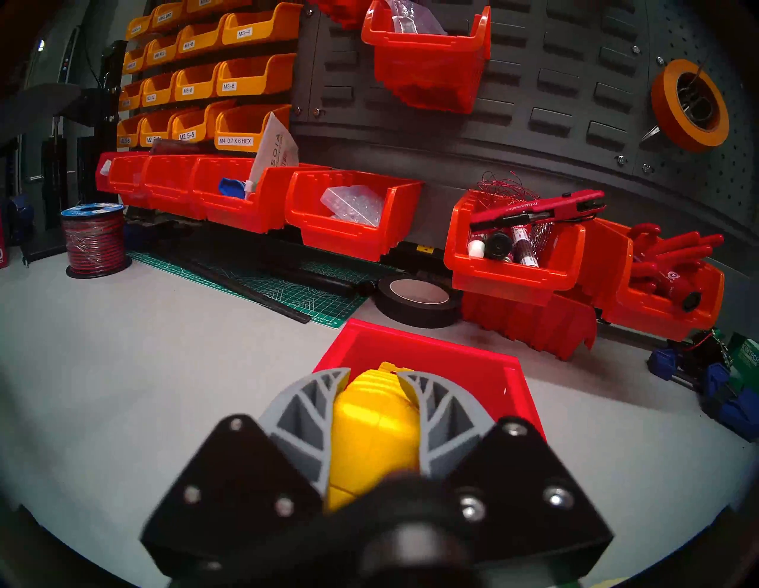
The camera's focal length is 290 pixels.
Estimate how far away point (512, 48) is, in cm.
30.2
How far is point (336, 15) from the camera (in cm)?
29.7
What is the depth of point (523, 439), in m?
0.071
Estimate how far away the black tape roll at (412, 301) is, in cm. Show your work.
Physical span ≈ 10.8 cm
Edge pixels: (377, 289), (459, 316)
Apparent span = sqrt((459 - 377)^2 + (316 - 289)^2) = 86 px
Distance = focal length * physical span / apparent span = 290 * 10.8 / 86 = 36.4 cm
